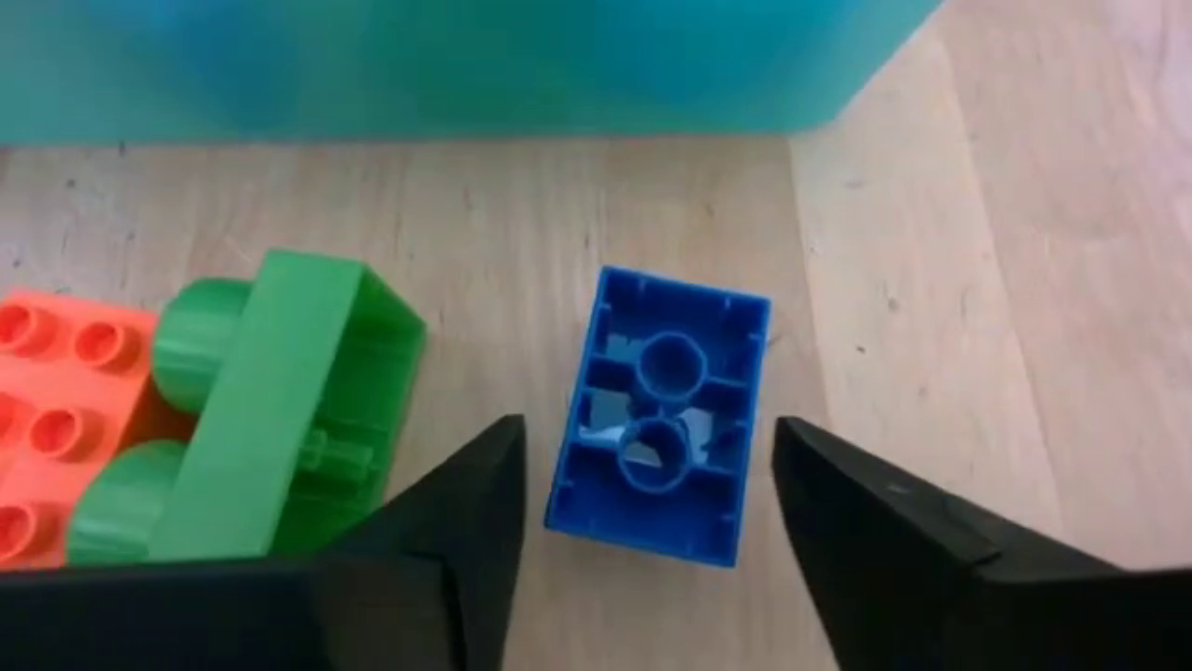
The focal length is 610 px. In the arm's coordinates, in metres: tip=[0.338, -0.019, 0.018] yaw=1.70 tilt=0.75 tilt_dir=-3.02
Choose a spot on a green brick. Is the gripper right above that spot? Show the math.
Green brick: at (280, 410)
Where the gripper would land: (658, 445)
Offset right in the image: about -0.060 m
Offset up in the image: about 0.001 m
Image right, in the arm's axes = (cos(yaw), sin(yaw)) = (cos(1.70), sin(1.70)) = (-0.129, 0.992)
Image up, in the arm's axes = (-sin(yaw), cos(yaw)) = (-0.992, -0.129)
Move = offset right * image right + offset up * image up = -0.060 * (-0.129, 0.992) + 0.001 * (-0.992, -0.129) = (0.007, -0.060) m
Target = tip + move = (0.338, -0.019) + (0.007, -0.060) = (0.345, -0.079) m
Distance to move = sqrt(0.007^2 + (-0.060)^2) = 0.060 m
Lined up (within 0.02 m)? 0.060 >= 0.02, so no
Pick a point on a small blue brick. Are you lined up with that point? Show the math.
Small blue brick: at (663, 414)
Where the gripper would land: (658, 445)
Offset right in the image: about 0.000 m
Offset up in the image: about 0.003 m
Image right, in the arm's axes = (cos(yaw), sin(yaw)) = (cos(1.70), sin(1.70)) = (-0.129, 0.992)
Image up, in the arm's axes = (-sin(yaw), cos(yaw)) = (-0.992, -0.129)
Move = offset right * image right + offset up * image up = 0.000 * (-0.129, 0.992) + 0.003 * (-0.992, -0.129) = (-0.003, 0.000) m
Target = tip + move = (0.338, -0.019) + (-0.003, 0.000) = (0.335, -0.019) m
Distance to move = sqrt((-0.003)^2 + 0.000^2) = 0.003 m
Lined up (within 0.02 m)? 0.003 < 0.02, so yes
